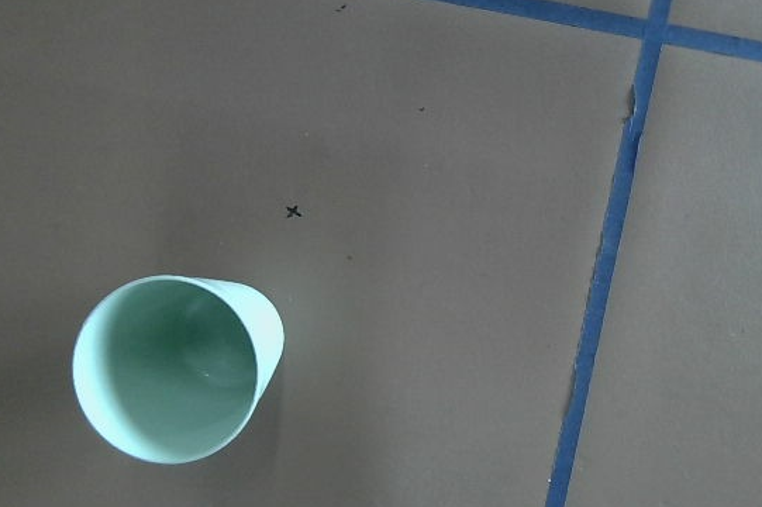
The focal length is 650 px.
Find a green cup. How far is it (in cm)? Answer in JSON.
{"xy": [178, 352], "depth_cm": 33.5}
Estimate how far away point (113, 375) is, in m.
0.285
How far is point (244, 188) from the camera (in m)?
0.338
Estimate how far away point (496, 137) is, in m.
0.335
